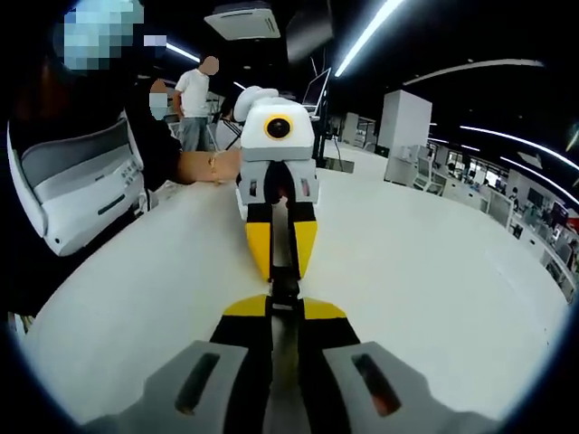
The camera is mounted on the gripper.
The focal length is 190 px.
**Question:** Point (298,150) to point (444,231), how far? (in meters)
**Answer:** 0.350 meters.

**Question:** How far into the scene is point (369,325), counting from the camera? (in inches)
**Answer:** 4.9 inches.

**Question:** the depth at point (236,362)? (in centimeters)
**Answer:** 4.8 centimeters.

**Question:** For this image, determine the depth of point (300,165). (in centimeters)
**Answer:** 20.5 centimeters.

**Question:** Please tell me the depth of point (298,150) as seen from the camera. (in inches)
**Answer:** 7.6 inches.

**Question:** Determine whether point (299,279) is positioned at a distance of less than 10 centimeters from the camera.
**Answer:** No.

